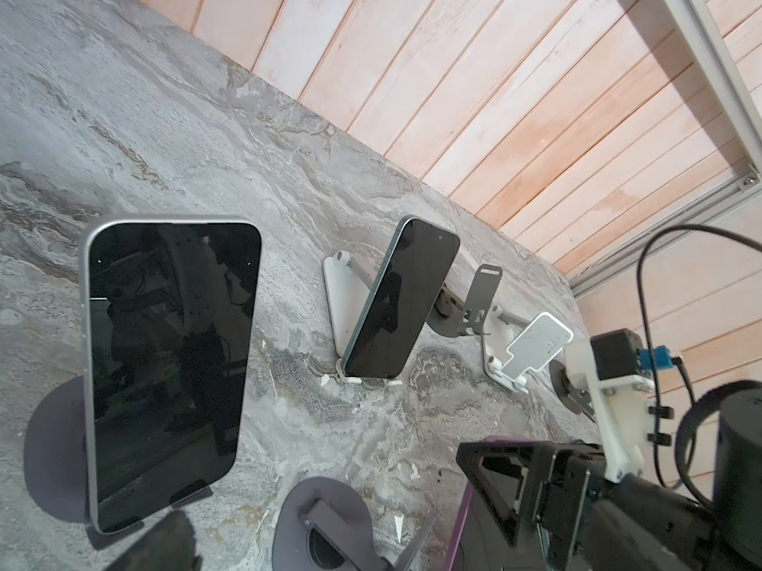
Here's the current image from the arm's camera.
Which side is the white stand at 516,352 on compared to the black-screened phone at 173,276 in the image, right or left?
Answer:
right
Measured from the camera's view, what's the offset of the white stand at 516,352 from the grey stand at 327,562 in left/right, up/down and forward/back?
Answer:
right: 20.8 centimetres / up: 11.2 centimetres / forward: 22.6 centimetres
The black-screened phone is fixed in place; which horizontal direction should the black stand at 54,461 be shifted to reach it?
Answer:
right
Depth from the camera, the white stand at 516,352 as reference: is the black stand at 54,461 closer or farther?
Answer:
closer
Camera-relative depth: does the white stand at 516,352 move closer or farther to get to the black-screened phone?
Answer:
closer
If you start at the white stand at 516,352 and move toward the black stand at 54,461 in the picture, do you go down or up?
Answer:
down
